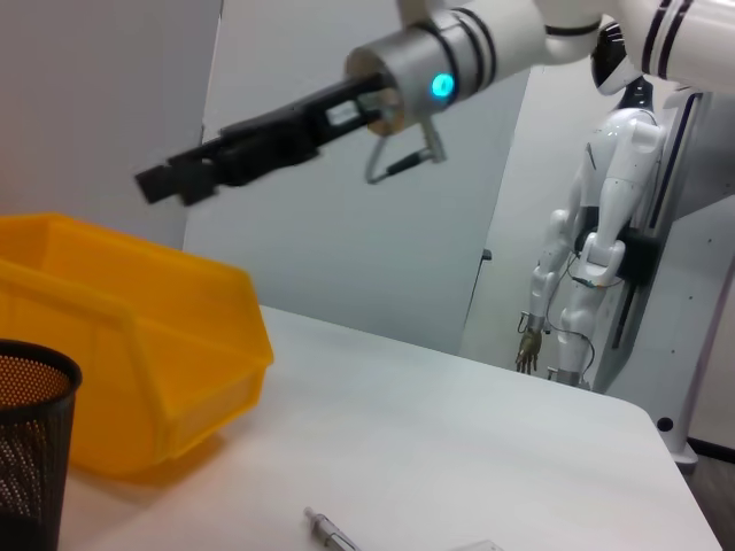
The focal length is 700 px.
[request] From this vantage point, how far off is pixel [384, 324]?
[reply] 96.2 cm.
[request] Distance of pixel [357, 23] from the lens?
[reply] 85.7 cm.
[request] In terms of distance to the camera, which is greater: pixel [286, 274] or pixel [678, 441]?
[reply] Pixel [678, 441].
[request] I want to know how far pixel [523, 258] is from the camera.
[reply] 264.3 cm.
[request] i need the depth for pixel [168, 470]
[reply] 46.6 cm.
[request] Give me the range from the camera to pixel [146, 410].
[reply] 41.2 cm.
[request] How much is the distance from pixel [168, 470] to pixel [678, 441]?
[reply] 189.9 cm.
